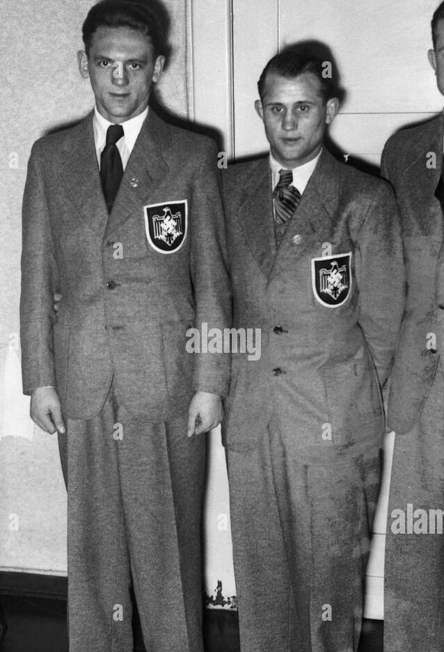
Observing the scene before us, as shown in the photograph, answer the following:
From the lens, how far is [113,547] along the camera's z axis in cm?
276

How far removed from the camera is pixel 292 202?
2.67 metres

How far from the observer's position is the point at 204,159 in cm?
268

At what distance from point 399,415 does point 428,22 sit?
121 centimetres

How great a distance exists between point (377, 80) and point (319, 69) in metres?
0.63

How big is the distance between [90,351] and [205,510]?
3.38 ft

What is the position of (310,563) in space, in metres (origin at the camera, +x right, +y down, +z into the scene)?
(0.23, 0.62, 2.67)

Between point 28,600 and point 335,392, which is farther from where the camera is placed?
point 28,600

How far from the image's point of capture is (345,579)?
2680 millimetres

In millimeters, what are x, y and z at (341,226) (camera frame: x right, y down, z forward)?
(302, -251, 2616)

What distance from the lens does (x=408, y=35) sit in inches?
121

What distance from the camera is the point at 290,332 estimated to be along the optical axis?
2.63 metres

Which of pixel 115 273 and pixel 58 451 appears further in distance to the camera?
pixel 58 451

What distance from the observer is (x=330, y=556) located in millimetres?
2660

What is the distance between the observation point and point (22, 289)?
2.73 meters

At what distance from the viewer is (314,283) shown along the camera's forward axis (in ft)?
8.58

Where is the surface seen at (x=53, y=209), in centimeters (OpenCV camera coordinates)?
(-44, -30, 271)

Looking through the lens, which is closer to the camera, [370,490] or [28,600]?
[370,490]

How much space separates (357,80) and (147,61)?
2.57ft

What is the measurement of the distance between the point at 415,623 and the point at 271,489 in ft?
1.72

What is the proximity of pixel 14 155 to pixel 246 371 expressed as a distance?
4.19 feet
